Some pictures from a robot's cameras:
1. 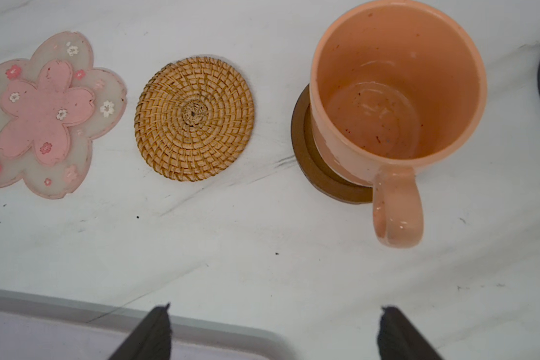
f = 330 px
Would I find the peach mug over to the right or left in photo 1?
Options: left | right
right
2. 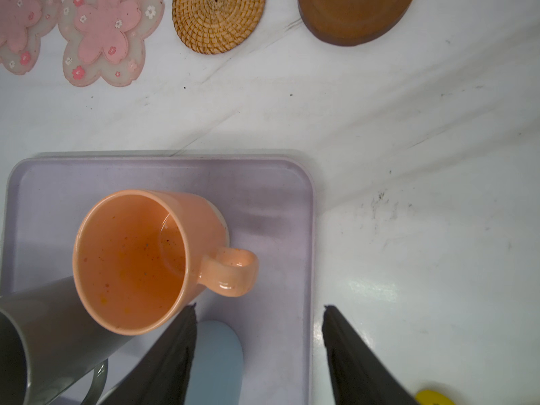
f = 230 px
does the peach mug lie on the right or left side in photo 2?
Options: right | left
left
